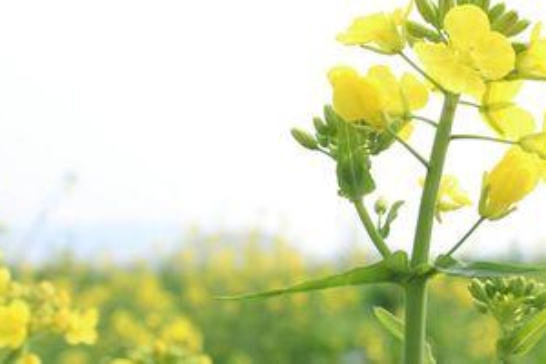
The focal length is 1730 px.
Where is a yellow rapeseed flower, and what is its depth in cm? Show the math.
Location: (375, 95)
Opposite edges: (333, 91), (426, 97)
Size in pixels = √((426 - 333)² + (97 - 91)²) = 93 px
True size ≈ 1.8 cm
Distance = focal length · true size / size in pixels = 1730 · 1.8 / 93 = 33.5 cm
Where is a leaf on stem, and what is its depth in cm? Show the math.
Location: (343, 279)
Opposite edges: (219, 299), (408, 266)
Size in pixels = √((408 - 219)² + (299 - 266)²) = 192 px
True size ≈ 3.4 cm
Distance = focal length · true size / size in pixels = 1730 · 3.4 / 192 = 30.6 cm
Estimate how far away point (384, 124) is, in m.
0.33
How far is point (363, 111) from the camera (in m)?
0.33
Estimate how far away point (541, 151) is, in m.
0.34
